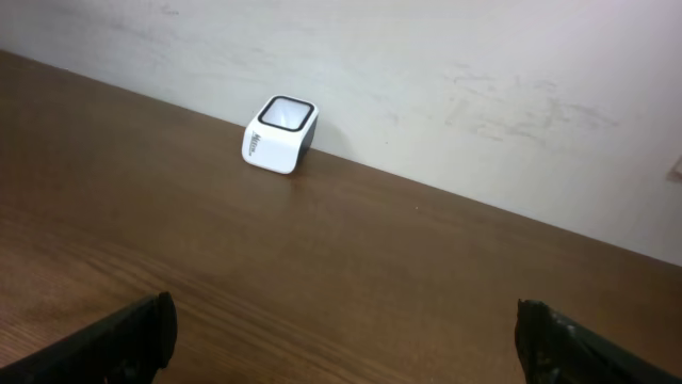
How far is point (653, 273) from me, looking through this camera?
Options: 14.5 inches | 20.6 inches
20.6 inches
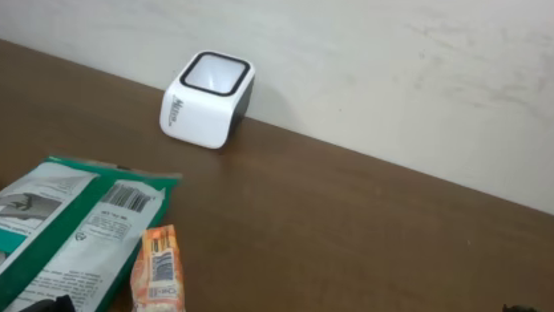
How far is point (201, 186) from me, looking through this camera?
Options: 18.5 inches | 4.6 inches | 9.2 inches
18.5 inches
